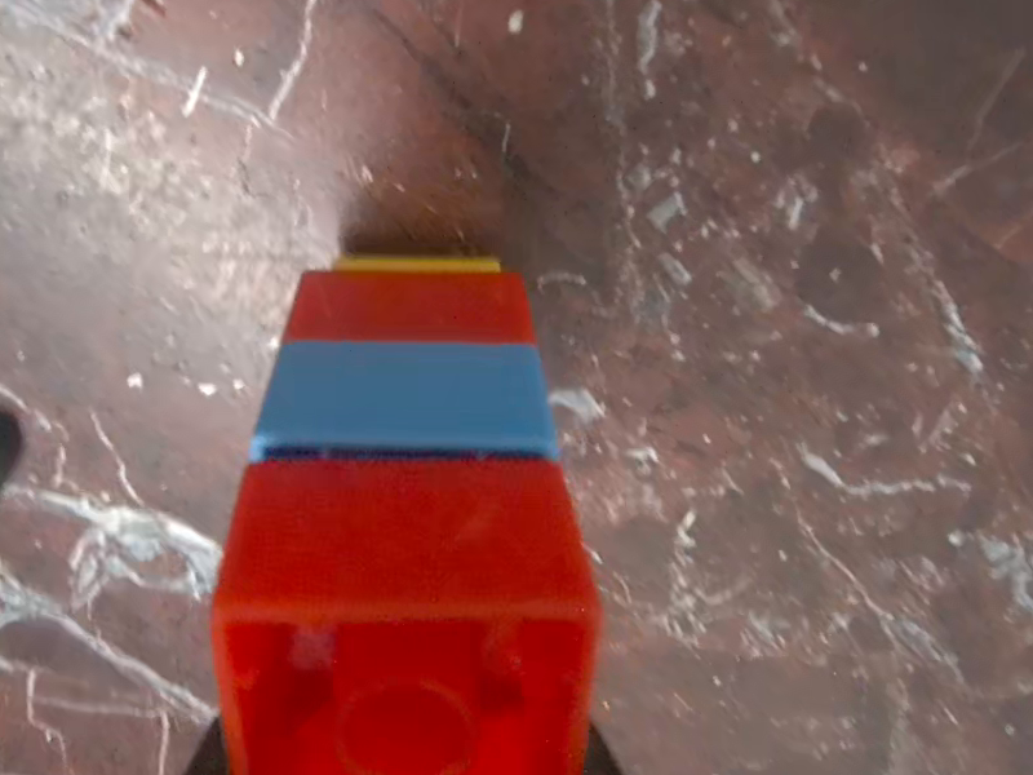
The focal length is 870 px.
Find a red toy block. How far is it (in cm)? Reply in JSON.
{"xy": [406, 609], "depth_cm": 7.0}
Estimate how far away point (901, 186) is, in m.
0.162
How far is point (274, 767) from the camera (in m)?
0.079
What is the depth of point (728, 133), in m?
0.159
